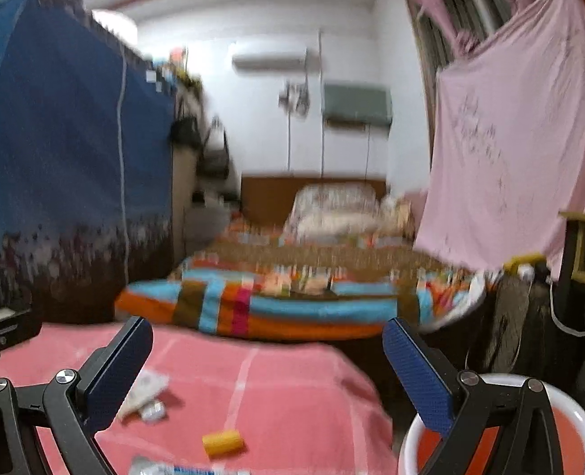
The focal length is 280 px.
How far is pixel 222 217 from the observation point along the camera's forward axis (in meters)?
2.260

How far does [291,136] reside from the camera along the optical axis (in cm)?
261.9

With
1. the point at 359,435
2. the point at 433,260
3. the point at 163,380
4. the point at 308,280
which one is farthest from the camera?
the point at 433,260

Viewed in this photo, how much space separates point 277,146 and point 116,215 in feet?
5.970

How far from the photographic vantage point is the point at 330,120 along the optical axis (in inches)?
102.33

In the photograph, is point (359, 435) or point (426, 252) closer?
point (359, 435)

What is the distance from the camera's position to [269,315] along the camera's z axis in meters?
0.681

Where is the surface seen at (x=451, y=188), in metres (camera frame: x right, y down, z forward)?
(0.986, -0.299, 1.483)

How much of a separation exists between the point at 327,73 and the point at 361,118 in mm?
616

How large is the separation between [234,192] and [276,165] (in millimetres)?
495

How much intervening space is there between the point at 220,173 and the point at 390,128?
5.848 ft

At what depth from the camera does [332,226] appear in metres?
2.057

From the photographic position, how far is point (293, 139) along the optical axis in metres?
2.622

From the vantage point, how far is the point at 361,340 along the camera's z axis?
681mm

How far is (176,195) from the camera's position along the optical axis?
2046 millimetres

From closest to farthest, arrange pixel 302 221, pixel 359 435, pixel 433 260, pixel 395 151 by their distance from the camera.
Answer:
pixel 359 435
pixel 433 260
pixel 302 221
pixel 395 151

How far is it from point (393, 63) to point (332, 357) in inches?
110.56

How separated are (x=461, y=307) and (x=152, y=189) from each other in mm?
1696

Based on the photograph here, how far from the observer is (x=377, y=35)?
2.456 meters

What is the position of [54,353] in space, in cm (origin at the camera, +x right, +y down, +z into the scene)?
(-29.3, 14.9, 22.5)

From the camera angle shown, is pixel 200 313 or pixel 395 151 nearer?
pixel 200 313

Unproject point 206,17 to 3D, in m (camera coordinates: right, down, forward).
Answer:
(-0.935, -2.641, 2.396)

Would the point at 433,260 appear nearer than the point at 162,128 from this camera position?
Yes
